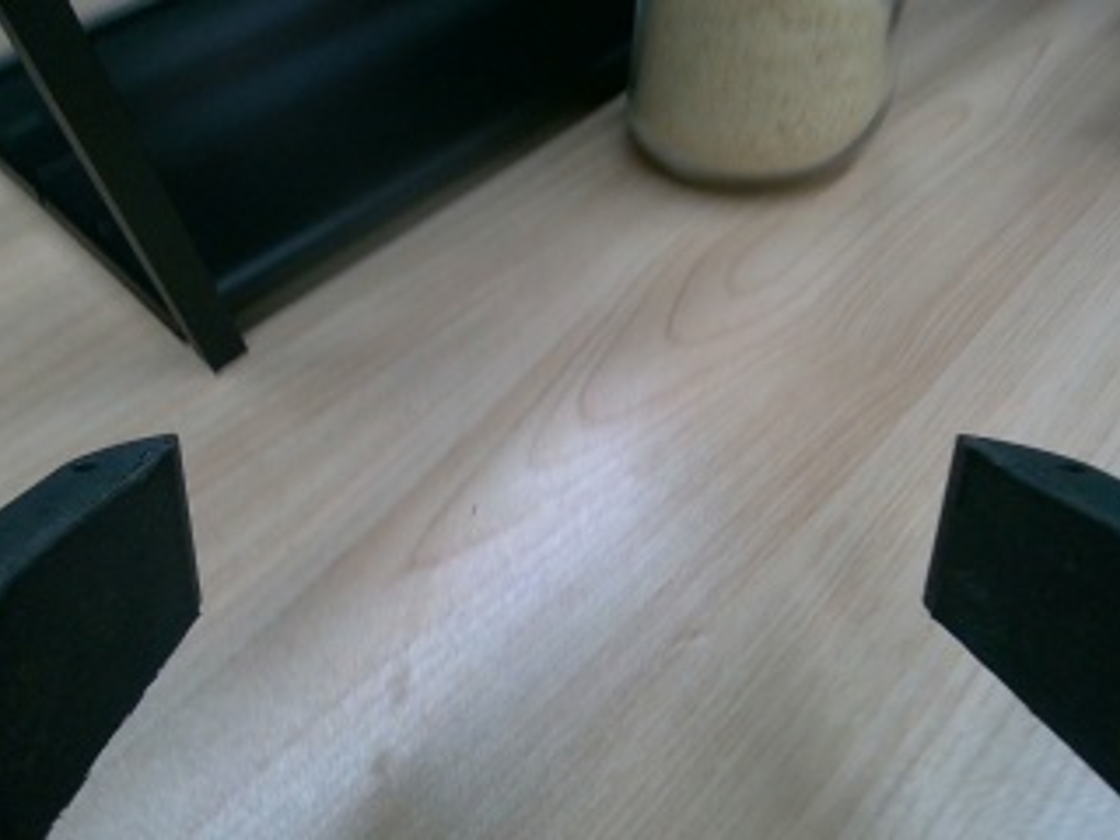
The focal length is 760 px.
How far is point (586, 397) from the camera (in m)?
0.166
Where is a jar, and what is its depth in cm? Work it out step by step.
Location: (757, 89)
Edge pixels: (628, 94), (890, 94)
Span in the image = 890 - 628 = 262 px
Actual span: about 6.8 cm
Depth = focal length * actual span / span in the image = 760 * 6.8 / 262 = 19.7 cm
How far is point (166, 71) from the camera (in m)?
0.285
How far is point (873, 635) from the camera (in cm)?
12.4
